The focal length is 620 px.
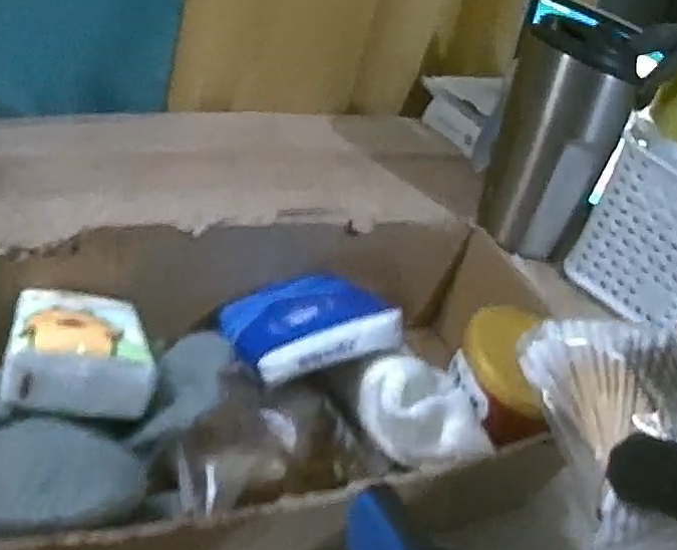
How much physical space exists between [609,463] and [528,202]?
29.2 cm

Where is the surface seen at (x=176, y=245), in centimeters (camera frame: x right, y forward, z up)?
(-6.4, 23.5, 1.2)

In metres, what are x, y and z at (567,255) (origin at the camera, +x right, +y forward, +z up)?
(0.178, 0.450, 0.018)

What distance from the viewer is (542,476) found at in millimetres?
241

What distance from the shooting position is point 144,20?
16.39 inches

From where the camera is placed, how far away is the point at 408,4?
520mm

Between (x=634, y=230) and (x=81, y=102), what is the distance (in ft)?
1.37

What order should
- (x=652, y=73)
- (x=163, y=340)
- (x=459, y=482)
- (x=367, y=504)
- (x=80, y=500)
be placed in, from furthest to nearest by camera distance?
(x=652, y=73), (x=163, y=340), (x=459, y=482), (x=80, y=500), (x=367, y=504)

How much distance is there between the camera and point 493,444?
0.746 feet

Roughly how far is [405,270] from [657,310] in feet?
0.73

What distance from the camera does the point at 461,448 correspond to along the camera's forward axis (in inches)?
8.22

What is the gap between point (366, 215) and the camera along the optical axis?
0.42 metres

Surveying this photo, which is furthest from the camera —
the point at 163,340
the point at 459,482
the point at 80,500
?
the point at 163,340

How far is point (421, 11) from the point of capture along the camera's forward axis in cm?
54.4

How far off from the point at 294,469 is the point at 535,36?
0.32 m

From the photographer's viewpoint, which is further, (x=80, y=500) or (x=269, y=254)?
(x=269, y=254)

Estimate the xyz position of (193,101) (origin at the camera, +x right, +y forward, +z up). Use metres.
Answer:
(-0.114, 0.483, 0.145)

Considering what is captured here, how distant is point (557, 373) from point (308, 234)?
12.3 centimetres

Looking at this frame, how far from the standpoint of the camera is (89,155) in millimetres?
396

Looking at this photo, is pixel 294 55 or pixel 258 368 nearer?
pixel 258 368

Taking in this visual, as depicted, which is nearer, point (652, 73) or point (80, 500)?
point (80, 500)

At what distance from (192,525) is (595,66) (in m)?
0.35

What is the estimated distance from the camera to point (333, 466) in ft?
0.70
